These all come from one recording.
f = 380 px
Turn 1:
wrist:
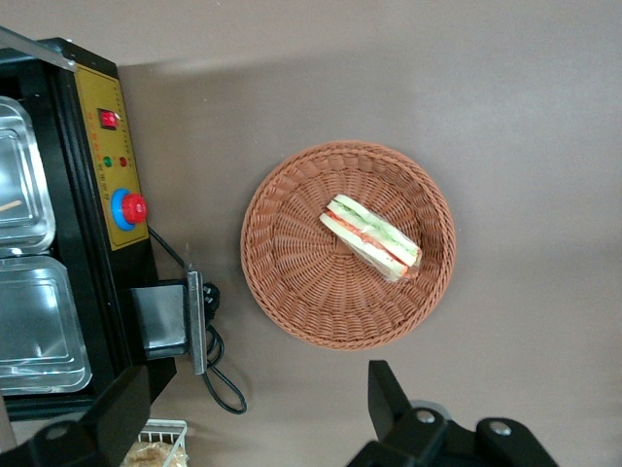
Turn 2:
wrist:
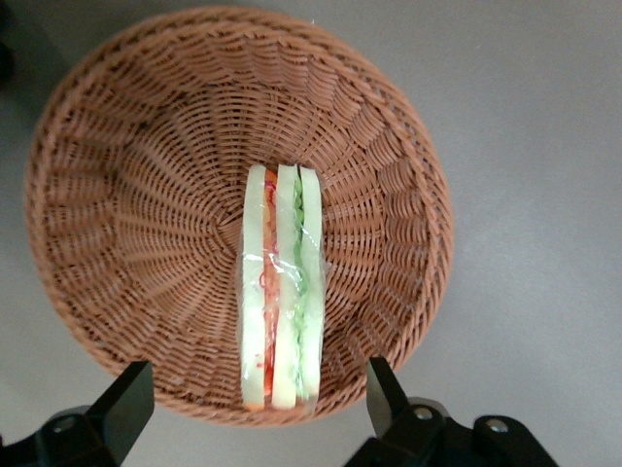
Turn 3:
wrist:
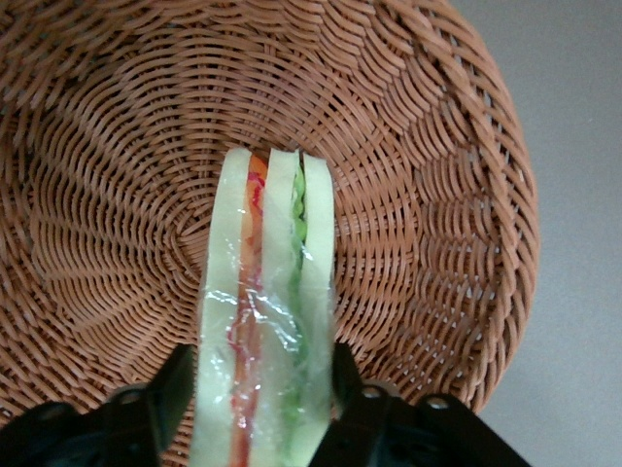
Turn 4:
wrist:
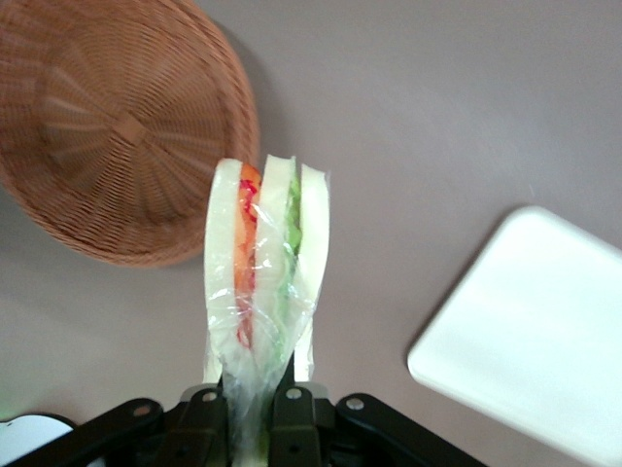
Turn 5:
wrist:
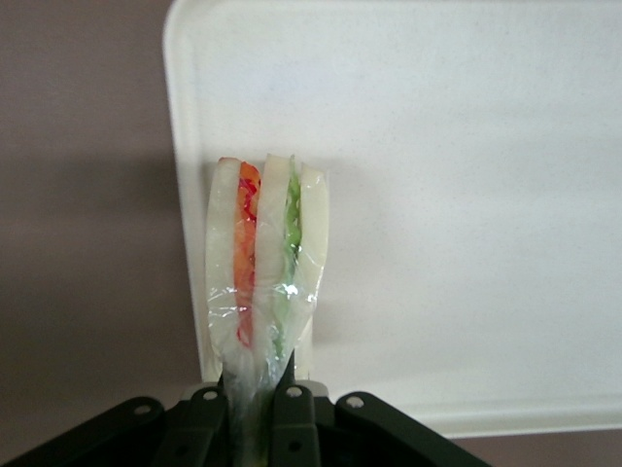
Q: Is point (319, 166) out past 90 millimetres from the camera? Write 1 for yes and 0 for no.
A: 1
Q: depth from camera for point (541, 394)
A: 260 millimetres.
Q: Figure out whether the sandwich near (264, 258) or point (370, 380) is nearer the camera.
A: The sandwich near (264, 258).
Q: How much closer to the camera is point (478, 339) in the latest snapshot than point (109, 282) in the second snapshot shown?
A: 60 millimetres.
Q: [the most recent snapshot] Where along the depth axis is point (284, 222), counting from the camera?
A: 134 millimetres.
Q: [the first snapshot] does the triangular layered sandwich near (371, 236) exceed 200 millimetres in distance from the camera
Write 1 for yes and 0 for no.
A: 1
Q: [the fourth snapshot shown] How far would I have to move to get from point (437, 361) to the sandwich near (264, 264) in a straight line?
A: 446 millimetres.
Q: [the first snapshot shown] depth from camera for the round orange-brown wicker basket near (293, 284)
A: 574 millimetres.
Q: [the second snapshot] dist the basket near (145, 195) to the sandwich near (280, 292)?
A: 149 millimetres.
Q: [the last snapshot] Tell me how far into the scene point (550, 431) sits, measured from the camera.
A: 271 millimetres.
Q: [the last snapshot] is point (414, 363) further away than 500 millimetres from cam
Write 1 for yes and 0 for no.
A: 0
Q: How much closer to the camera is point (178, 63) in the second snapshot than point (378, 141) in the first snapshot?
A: 299 millimetres.
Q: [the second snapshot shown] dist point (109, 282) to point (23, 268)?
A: 101 millimetres.
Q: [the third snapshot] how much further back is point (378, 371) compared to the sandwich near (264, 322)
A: 79 millimetres.
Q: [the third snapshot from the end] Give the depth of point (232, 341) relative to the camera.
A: 135 millimetres.
